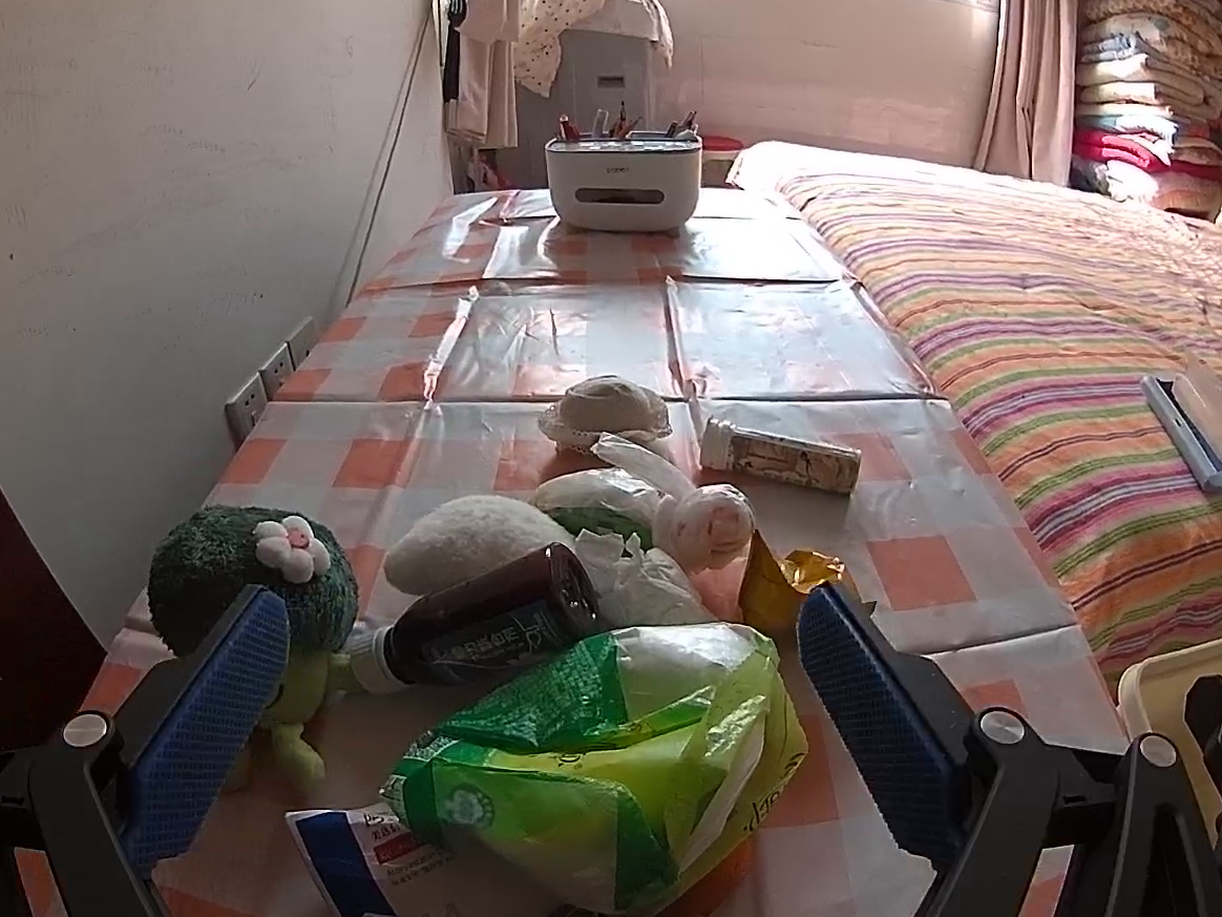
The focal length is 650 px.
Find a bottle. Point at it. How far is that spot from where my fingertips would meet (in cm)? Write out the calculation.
Where the fingertips would meet: at (539, 587), depth ≈ 13.1 cm
Bottle: at (534, 606), depth ≈ 23.7 cm
Ahead = object depth − fingertip depth = 23.7 − 13.1 = 10.6 cm
Right of the fingertips ≈ -0.2 cm
Down from the fingertips ≈ 3.6 cm
Straight-line distance = √(ahead² + right² + down²) = √(10.6² + (-0.2)² + 3.6²) = 11.2 cm
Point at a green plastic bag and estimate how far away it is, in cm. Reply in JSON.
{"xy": [622, 767], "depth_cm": 17.0}
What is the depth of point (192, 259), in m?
0.661
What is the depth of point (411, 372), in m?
0.549
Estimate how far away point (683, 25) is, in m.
2.272
